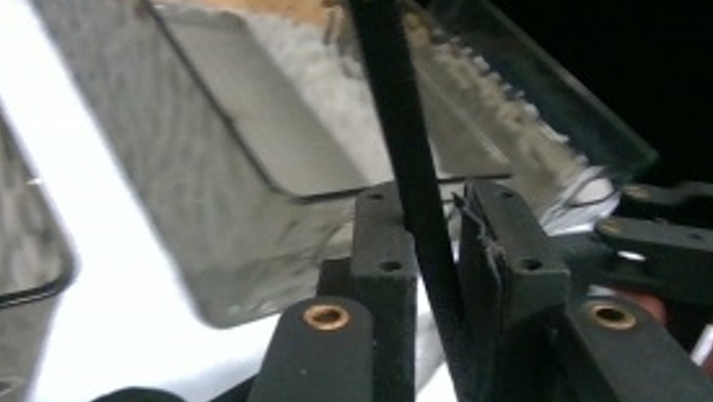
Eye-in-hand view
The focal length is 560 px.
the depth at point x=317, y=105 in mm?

389

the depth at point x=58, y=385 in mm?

184

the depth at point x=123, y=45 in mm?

251

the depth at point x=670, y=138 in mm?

1082

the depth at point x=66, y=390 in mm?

184

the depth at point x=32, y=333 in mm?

129

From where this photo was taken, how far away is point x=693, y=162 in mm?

1057

